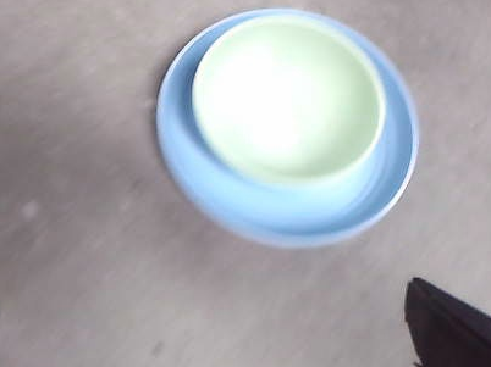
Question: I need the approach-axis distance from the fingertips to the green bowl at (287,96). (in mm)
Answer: 343 mm

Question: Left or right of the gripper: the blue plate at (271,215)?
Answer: Right

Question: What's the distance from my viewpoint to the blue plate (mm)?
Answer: 415 mm

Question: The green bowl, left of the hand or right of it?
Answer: Right

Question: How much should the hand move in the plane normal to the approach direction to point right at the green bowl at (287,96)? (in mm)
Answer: Right 68 mm, down 37 mm

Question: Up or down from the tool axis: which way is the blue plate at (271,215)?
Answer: Down

